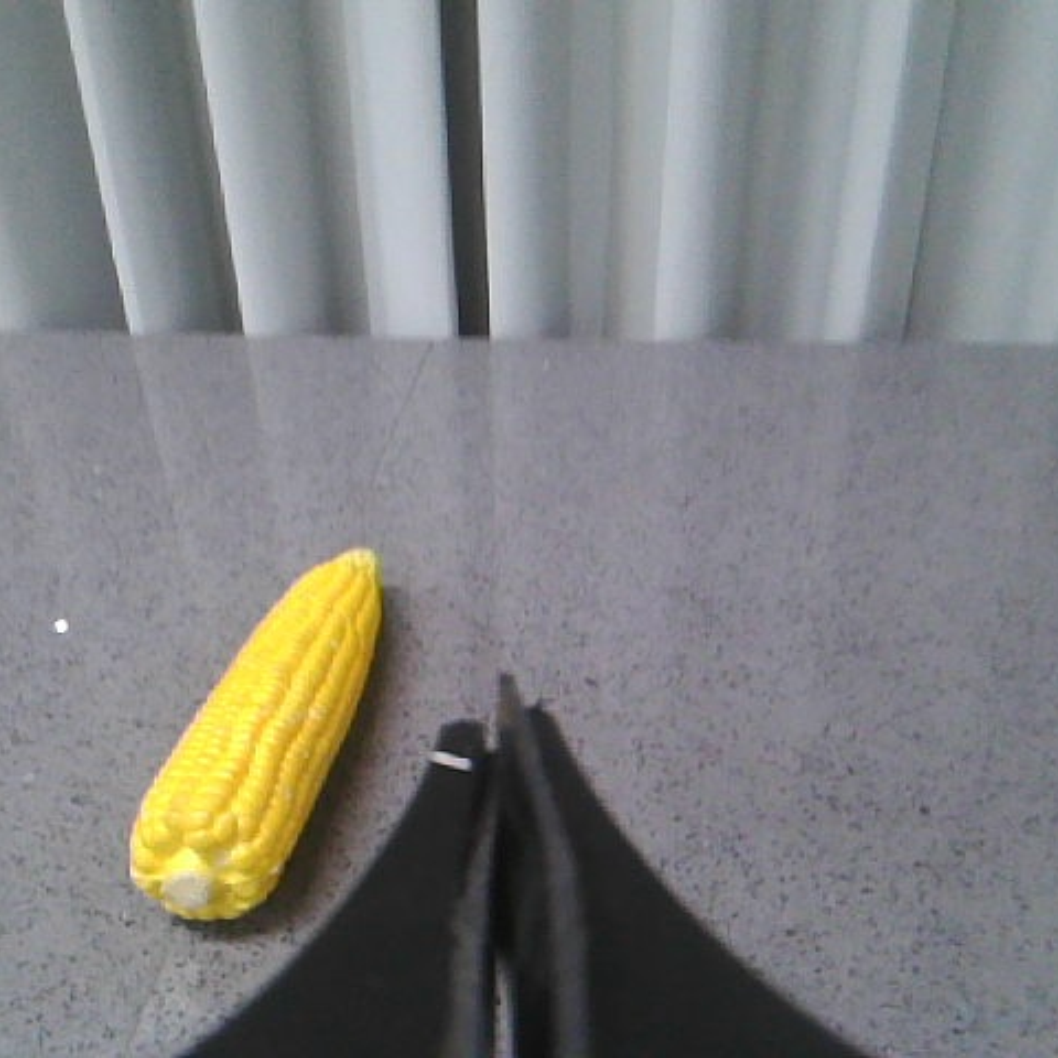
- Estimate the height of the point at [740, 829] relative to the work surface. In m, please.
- 0.000 m
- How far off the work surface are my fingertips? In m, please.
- 0.197 m
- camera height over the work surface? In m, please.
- 0.283 m
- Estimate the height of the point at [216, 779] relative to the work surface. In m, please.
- 0.049 m
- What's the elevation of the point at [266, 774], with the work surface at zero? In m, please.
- 0.045 m
